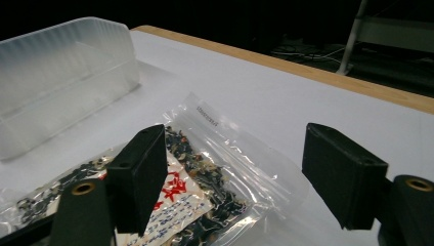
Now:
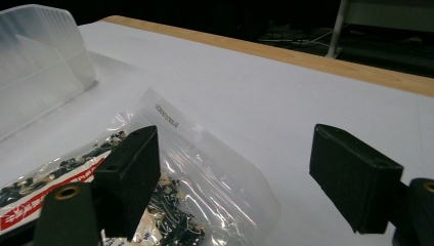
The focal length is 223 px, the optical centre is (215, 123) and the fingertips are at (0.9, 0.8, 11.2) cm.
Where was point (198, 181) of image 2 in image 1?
[238, 168]
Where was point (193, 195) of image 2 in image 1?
[235, 178]
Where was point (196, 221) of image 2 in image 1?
[239, 197]
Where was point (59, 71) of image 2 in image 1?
[114, 75]
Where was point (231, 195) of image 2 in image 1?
[267, 179]
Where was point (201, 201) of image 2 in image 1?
[241, 183]
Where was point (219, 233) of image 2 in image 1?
[258, 206]
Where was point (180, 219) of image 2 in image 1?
[226, 195]
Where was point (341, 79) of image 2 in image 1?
[354, 95]
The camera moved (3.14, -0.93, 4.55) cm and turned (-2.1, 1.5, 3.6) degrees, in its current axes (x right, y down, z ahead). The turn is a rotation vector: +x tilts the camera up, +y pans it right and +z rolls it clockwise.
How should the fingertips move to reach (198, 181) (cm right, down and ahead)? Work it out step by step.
Same point in image 1: (238, 168)
Lens distortion: small
With the camera's turn undone = (238, 168) rotated by (2.1, -1.5, -3.6) degrees = (234, 158)
Shift in x = 234 − 198 = 36 px
Pixels from centre = 234 − 215 = 19 px
Depth = (focal length × move right − pixels from centre × move ahead) ÷ shift = (223 × 3.14 − 19 × 4.55) ÷ 36 = (700.22 − 86.45) ÷ 36 = 613.77 ÷ 36 = 17.0 cm
Right of the camera = (x − centre x) × depth ÷ focal length = (198 − 215) × 17.0 ÷ 223 = -1.3 cm
Down from the camera = (y − centre y) × depth ÷ focal length = (181 − 123) × 17.0 ÷ 223 = 4.4 cm
Offset = (right, down, depth) − fingertips = (-1.3, 4.4, 17.0) − (0.9, 0.8, 11.2) = (-2.2, 3.6, 5.8) cm
Between the fingers? no
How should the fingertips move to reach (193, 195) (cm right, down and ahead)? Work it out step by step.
Same point in image 1: (235, 178)
Lens distortion: small
With the camera's turn undone = (235, 178) rotated by (2.1, -1.5, -3.6) degrees = (232, 168)
Shift in x = 232 − 193 = 39 px
Pixels from centre = 232 − 215 = 17 px
Depth = (focal length × move right − pixels from centre × move ahead) ÷ shift = (223 × 3.14 − 17 × 4.55) ÷ 39 = (700.22 − 77.35) ÷ 39 = 622.87 ÷ 39 = 16.0 cm
Right of the camera = (x − centre x) × depth ÷ focal length = (193 − 215) × 16.0 ÷ 223 = -1.6 cm
Down from the camera = (y − centre y) × depth ÷ focal length = (195 − 123) × 16.0 ÷ 223 = 5.2 cm
Offset = (right, down, depth) − fingertips = (-1.6, 5.2, 16.0) − (0.9, 0.8, 11.2) = (-2.5, 4.4, 4.8) cm
Between the fingers? no
